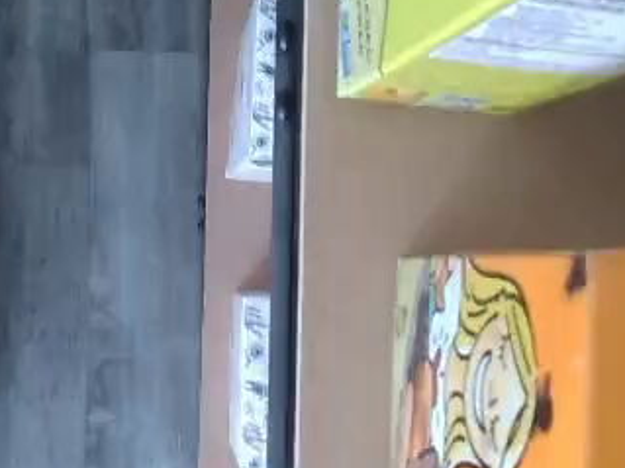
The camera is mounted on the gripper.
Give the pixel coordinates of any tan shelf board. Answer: 492,177
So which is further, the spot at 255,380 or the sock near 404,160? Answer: not in frame
